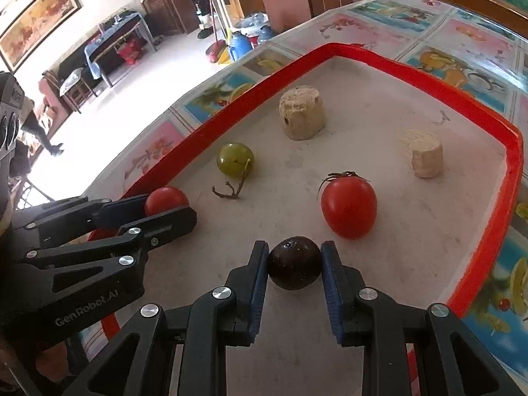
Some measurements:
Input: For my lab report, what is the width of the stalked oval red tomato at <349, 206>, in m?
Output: 0.030 metres
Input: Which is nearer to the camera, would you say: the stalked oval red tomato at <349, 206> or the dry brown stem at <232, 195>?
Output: the stalked oval red tomato
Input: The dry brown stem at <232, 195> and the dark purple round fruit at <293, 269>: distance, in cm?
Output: 7.7 centimetres
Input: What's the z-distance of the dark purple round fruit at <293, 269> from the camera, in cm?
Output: 10.6 centimetres
